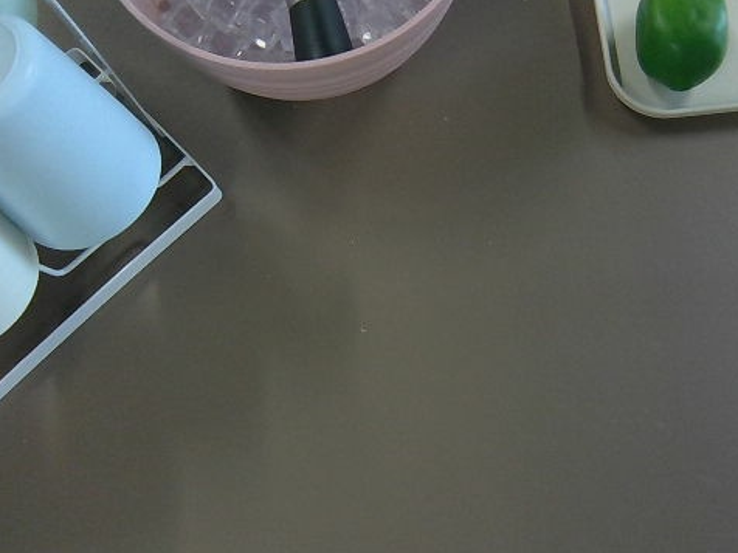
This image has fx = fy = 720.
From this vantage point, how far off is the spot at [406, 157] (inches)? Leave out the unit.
16.9

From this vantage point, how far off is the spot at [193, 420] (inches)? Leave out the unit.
15.7

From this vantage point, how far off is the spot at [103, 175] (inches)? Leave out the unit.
12.4

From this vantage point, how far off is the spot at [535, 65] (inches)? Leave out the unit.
17.3

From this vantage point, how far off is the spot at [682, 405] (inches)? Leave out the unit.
15.1

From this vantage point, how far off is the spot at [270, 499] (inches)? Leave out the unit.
15.2

